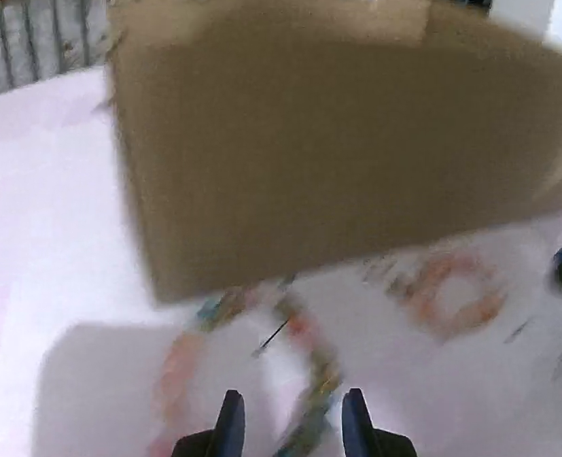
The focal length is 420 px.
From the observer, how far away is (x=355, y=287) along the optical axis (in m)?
0.194

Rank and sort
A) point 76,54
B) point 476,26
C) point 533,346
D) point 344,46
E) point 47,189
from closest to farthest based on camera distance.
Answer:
point 344,46 → point 533,346 → point 47,189 → point 476,26 → point 76,54

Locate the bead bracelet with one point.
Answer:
(316,405)

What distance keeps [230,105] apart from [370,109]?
0.180ft

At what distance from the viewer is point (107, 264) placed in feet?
0.662

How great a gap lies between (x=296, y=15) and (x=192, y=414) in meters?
0.323

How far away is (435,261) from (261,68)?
137mm

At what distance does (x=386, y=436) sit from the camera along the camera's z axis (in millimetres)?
87

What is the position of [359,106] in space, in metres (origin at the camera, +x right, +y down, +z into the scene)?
(0.029, -0.047, 0.154)

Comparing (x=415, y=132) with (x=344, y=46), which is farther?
(x=415, y=132)

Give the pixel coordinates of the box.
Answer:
(326, 140)

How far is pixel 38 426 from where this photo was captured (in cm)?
12.9

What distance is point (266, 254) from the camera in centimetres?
18.5

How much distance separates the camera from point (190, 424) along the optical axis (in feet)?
0.445

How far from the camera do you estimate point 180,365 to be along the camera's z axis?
0.511 ft

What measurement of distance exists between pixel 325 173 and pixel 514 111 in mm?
107

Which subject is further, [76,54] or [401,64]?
[76,54]

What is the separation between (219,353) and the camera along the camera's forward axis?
0.529 feet

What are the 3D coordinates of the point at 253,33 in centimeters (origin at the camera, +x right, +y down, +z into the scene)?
(-0.9, -6.3, 12.3)
